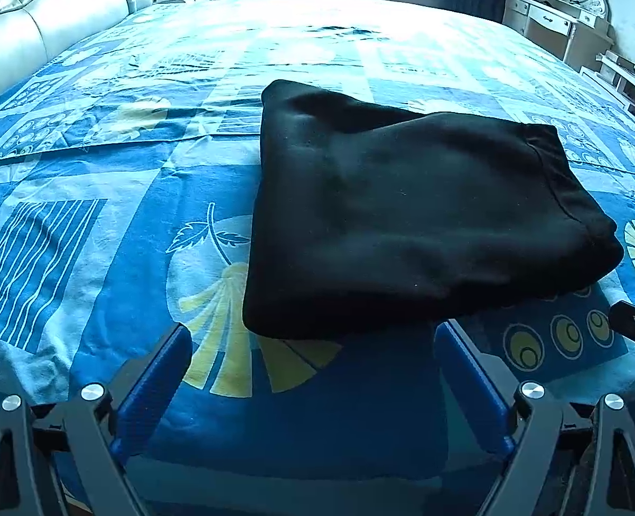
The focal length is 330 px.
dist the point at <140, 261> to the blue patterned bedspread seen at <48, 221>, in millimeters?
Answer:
137 mm
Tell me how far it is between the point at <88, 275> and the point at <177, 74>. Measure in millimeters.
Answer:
421 mm
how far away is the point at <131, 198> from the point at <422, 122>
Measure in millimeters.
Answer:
261 mm
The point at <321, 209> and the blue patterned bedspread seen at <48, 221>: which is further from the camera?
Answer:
the blue patterned bedspread seen at <48, 221>
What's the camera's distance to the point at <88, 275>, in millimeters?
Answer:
201 mm
